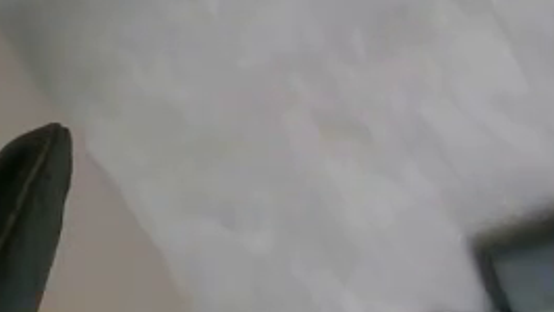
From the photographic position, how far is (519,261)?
0.774 metres

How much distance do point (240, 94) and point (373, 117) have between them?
0.514 ft

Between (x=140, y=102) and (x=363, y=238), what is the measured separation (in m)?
0.298

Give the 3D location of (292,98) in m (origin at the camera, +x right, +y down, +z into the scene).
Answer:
(0.019, -0.066, 0.786)

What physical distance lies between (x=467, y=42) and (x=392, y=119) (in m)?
0.130

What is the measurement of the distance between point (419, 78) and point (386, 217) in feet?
0.552

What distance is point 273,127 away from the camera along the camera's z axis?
2.562ft

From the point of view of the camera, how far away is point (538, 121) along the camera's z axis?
31.62 inches

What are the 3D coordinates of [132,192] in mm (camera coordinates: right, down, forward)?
(-160, 41, 760)

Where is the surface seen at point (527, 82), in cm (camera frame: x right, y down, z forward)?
(29.8, -8.8, 80.3)

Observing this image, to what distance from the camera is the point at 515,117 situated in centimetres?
80.3

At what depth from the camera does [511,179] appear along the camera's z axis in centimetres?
79.8

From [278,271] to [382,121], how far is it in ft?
0.692

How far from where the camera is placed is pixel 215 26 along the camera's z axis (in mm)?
791

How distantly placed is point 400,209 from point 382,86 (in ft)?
0.475

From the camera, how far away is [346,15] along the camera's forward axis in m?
0.801

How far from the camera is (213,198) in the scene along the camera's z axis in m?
0.769

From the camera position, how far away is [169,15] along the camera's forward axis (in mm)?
789
